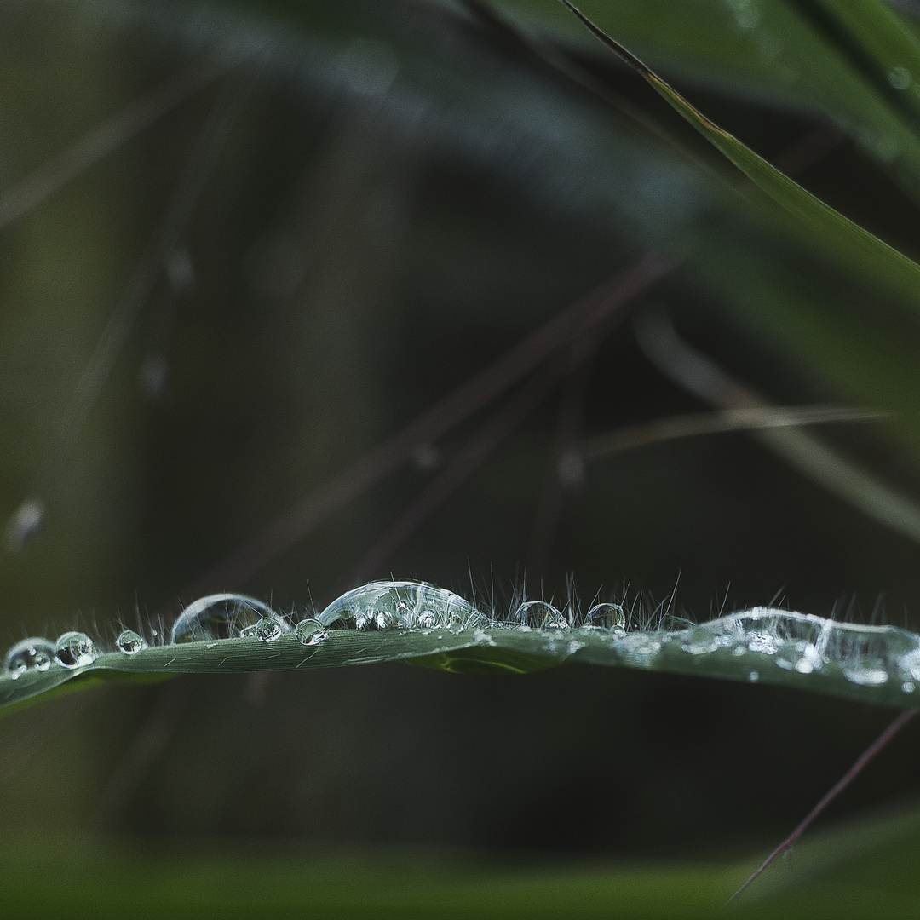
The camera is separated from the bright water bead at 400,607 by 41 millimetres.
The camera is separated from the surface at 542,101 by 63 millimetres.
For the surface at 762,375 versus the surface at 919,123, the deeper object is the surface at 762,375.
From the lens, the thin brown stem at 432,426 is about 74 millimetres away.
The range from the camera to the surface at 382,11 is 59 millimetres.
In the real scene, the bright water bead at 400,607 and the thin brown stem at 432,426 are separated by 34 millimetres, point to point.
